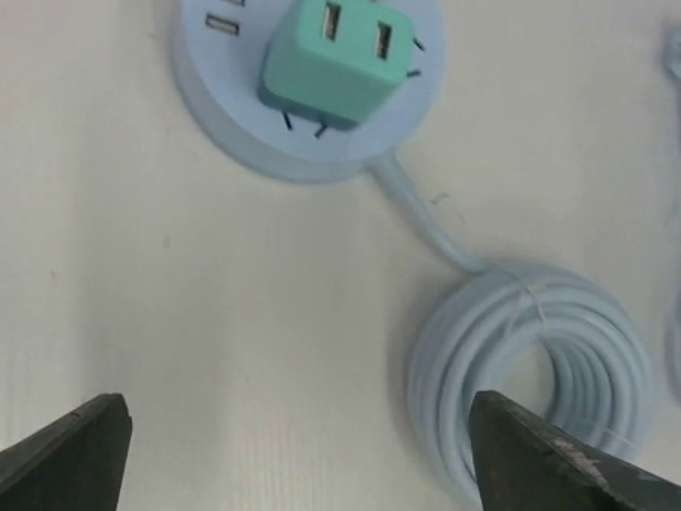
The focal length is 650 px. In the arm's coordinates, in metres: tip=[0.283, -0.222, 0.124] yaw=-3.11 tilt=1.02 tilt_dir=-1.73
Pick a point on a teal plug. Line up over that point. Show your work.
Teal plug: at (338, 56)
Spot straight below the gripper: (217, 403)
Error right in the picture: about 0.023 m
Error up in the picture: about 0.108 m
Picture right, in the arm's axes = (cos(yaw), sin(yaw)) = (cos(-3.11), sin(-3.11)) = (-1.000, -0.032)
Picture up, in the arm's axes = (-sin(yaw), cos(yaw)) = (0.032, -1.000)
Move = error right * picture right + error up * picture up = 0.023 * (-1.000, -0.032) + 0.108 * (0.032, -1.000) = (-0.020, -0.109) m
Target = tip + move = (0.283, -0.222) + (-0.020, -0.109) = (0.263, -0.331) m
Distance to move = sqrt((-0.020)^2 + (-0.109)^2) = 0.111 m
Lined up before moving (within 0.02 m)? 0.111 >= 0.02, so no
